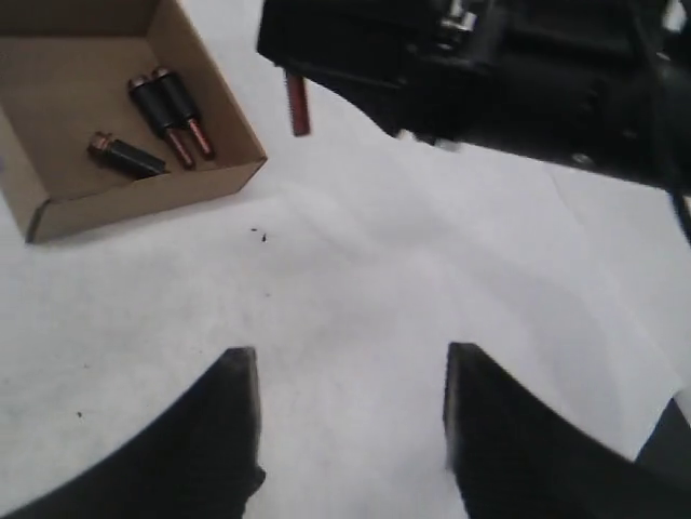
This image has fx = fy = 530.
In this image, is the white cloth located at (x=356, y=271) over 20 inches away from the camera? True or false?
=> False
How far is the point at (x=606, y=389) from me, looking through this camera, in inches? Round it. Leave out the unit.
=> 21
Along the viewing direction, how far away is the point at (x=624, y=402), in inches? Round it. Leave out the unit.
=> 21
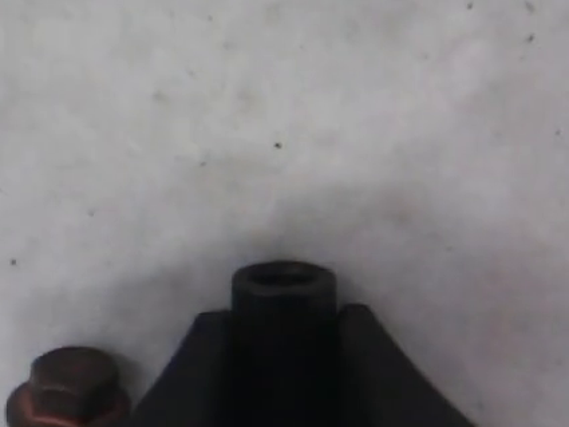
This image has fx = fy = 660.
In this image, is the black sleeve located at (x=285, y=378) over 1.9 inches away from the camera? True or false?
=> True
How far is the copper-headed bolt located at (x=68, y=400) from me, looking through this camera, in inches? Round it. Leave out the unit.
=> 4
Along the viewing direction, how far away is the point at (x=54, y=84), in inches? Round it. Leave out the unit.
=> 5
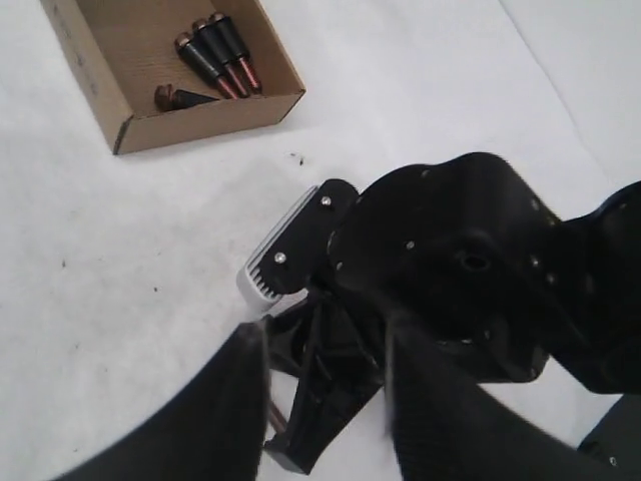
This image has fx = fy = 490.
In this image, is the box located at (x=201, y=109) over 6 inches away from the camera? True or false?
=> True
How far is the point at (x=388, y=287) from me, looking through this camera, in inches? Round it. Leave out the unit.
=> 7
Along the viewing direction, how far away is the point at (x=468, y=116), in inches? Round it. Leave out the unit.
=> 22
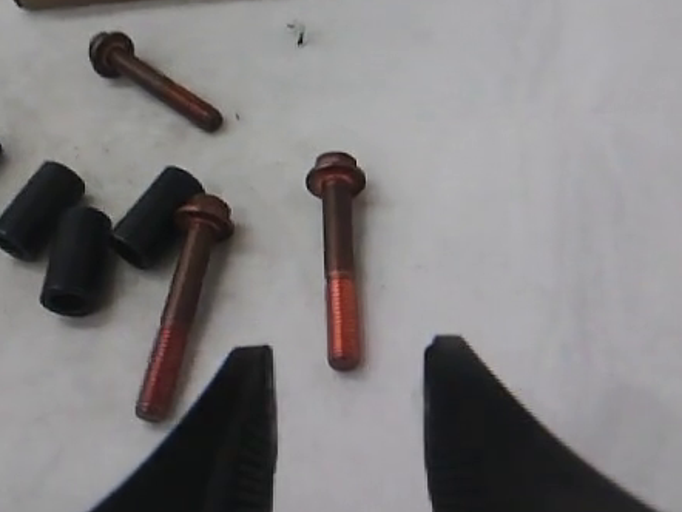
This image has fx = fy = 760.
In this image, is the point at (x=394, y=162) over 14 inches away from the camera? True or false?
=> False
How far is the point at (x=292, y=139) from me, looking through this camera, in inches? Round it. Leave out the unit.
=> 11
Along the viewing direction, how far away is the point at (x=406, y=210), in inches? Round it. Leave out the unit.
=> 10
